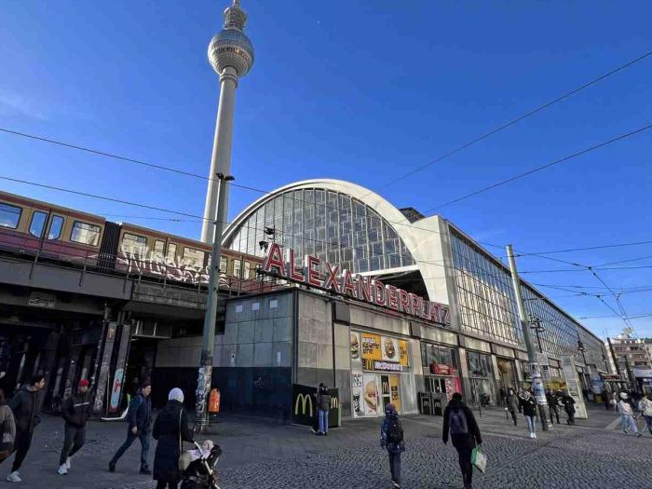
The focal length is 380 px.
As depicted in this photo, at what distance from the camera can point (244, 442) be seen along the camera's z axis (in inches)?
480

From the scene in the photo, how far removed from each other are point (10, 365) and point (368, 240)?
37.1 m

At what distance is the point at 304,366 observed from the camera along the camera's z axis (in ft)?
59.1

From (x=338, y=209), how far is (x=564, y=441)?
34.9 m

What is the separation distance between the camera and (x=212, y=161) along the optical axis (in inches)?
2083

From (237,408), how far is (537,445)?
12.5 metres

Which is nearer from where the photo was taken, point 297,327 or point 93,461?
point 93,461

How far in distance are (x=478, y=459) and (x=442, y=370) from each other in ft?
73.9

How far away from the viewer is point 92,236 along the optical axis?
19.3 meters

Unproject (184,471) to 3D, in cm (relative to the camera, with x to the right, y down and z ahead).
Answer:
(-186, 298, 486)

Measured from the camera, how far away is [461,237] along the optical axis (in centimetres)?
4517

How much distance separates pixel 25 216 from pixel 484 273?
46.7m

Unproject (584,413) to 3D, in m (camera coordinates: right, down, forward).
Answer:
(15.71, 10.40, 25.70)

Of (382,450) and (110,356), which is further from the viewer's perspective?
(110,356)

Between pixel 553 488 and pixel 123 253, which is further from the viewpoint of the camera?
pixel 123 253

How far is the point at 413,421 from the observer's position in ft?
67.7

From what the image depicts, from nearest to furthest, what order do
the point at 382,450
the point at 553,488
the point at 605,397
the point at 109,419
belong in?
1. the point at 553,488
2. the point at 382,450
3. the point at 109,419
4. the point at 605,397

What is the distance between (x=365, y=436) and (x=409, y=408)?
36.1 feet

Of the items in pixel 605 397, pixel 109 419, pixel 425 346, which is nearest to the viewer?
pixel 109 419

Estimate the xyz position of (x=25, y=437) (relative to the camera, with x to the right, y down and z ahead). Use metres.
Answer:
(-5.43, 3.49, 6.38)

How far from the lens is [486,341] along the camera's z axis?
3986cm

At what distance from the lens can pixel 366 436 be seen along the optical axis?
14.8 meters

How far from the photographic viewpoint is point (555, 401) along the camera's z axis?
24.5m
